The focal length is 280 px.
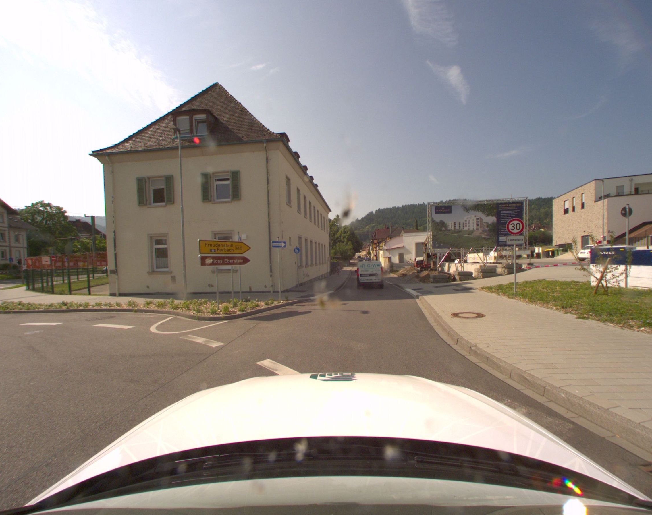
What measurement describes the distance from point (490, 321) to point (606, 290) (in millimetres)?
4662

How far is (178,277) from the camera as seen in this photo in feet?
55.6

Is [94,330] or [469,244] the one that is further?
[469,244]

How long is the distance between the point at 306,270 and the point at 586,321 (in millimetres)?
18797

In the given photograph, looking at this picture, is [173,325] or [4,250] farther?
[4,250]

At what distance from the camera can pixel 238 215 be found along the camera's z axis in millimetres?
16454

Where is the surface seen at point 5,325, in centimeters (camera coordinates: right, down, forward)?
(-983, 207, 855)

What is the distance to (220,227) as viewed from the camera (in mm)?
16585

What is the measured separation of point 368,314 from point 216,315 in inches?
194

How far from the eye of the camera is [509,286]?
463 inches

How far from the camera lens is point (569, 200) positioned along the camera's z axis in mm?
49066

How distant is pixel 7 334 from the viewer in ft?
23.6

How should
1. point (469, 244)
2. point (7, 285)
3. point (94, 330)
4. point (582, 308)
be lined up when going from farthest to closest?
point (7, 285), point (469, 244), point (94, 330), point (582, 308)

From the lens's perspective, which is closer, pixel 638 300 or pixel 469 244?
pixel 638 300

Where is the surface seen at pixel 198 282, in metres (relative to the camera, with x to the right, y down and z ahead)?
(-7.70, 1.53, 16.79)

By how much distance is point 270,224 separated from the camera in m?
16.2

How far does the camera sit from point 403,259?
58464 mm

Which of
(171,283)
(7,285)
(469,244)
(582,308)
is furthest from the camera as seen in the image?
(7,285)

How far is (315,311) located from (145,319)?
212 inches

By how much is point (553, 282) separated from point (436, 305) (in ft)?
20.7

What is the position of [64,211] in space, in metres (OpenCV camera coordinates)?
(-69.65, -12.05, 75.38)

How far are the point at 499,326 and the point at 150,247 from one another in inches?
731

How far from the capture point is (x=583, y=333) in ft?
15.3
